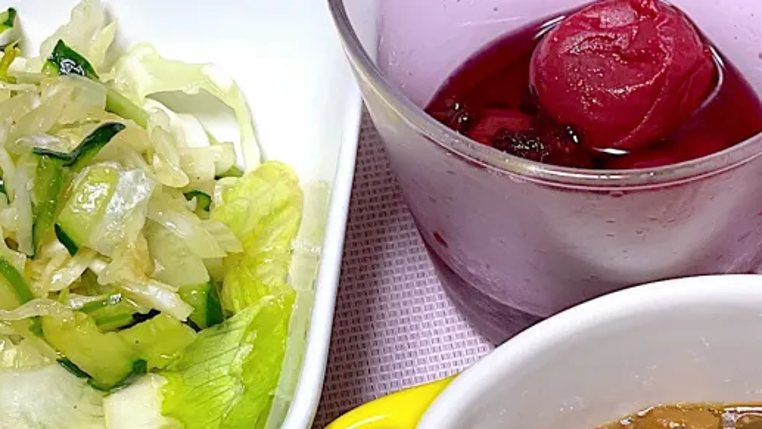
Prompt: How much distance separates the camera from the sliced cucumber at pixel (x=92, y=350)? Use cm.
Response: 30.7 cm.

